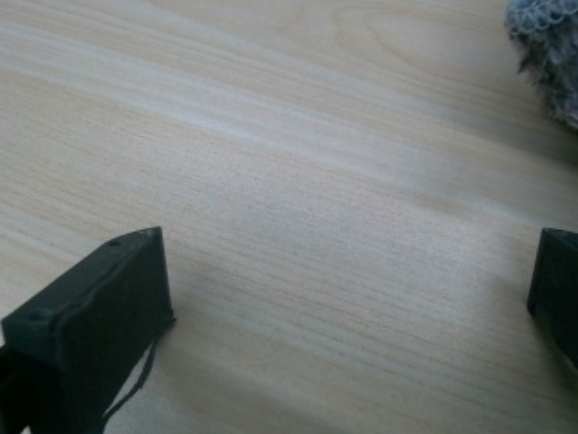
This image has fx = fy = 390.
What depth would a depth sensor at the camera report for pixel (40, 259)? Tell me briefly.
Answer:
In camera coordinates, pixel (40, 259) has a depth of 0.113 m.
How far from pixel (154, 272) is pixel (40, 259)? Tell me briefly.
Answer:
The straight-line distance between pixel (40, 259) and pixel (154, 272) is 0.051 m.
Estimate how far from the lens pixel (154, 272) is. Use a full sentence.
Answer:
Seen from the camera, pixel (154, 272) lies at a depth of 0.082 m.
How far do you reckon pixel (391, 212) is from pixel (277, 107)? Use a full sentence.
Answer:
Measured in 3D, the distance from pixel (391, 212) to pixel (277, 107) is 0.054 m.
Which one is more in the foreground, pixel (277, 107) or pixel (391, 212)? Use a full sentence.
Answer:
The nearer to the camera, of pixel (277, 107) and pixel (391, 212), is pixel (391, 212).
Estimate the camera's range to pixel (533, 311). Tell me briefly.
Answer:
Pixel (533, 311) lies at roughly 0.097 m from the camera.
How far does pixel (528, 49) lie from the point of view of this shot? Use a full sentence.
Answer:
The distance from the camera to pixel (528, 49) comes out to 0.083 m.
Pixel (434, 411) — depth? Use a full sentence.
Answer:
Seen from the camera, pixel (434, 411) lies at a depth of 0.089 m.
